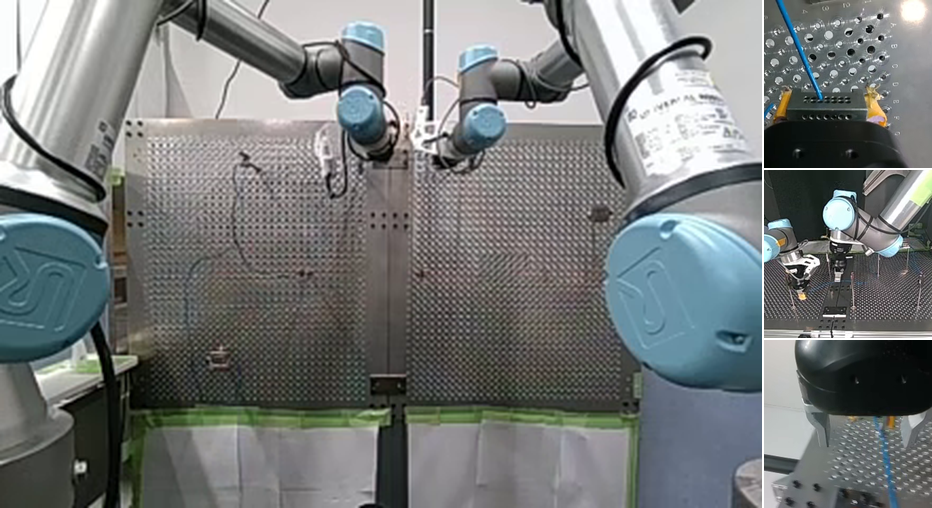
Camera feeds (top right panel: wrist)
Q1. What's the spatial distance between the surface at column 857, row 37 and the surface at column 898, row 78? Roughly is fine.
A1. 3in

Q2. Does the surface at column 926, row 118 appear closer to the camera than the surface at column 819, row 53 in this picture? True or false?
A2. false

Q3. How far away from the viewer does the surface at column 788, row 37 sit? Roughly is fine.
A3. 8in

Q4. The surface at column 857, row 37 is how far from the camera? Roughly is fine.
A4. 9in

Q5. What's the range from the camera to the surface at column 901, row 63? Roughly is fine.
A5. 10in

